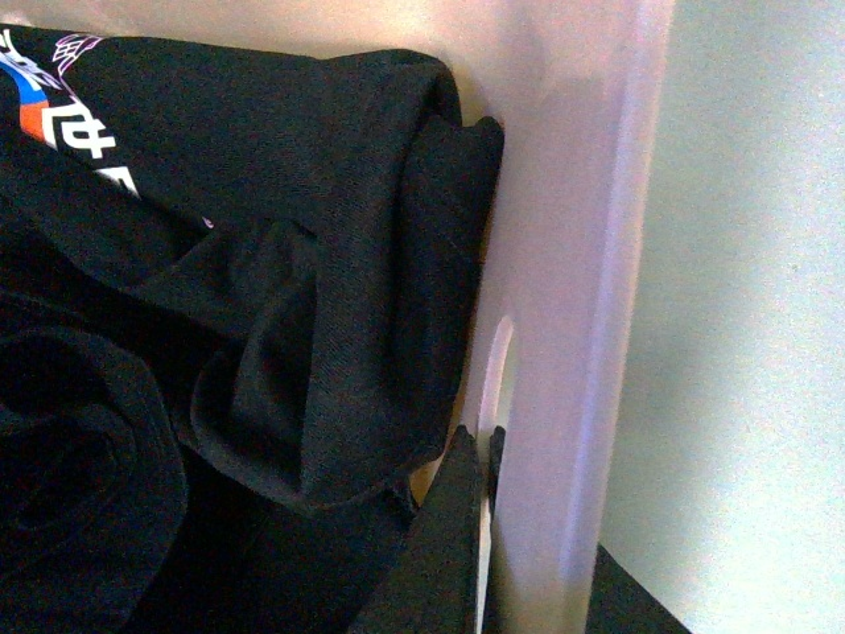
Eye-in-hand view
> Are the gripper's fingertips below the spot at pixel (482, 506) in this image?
No.
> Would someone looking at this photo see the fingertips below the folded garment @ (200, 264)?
Yes.
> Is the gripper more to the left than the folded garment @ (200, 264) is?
No.
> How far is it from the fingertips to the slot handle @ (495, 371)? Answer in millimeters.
15 millimeters.
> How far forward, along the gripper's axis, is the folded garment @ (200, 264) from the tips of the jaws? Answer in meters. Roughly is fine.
That'd be 0.12 meters.
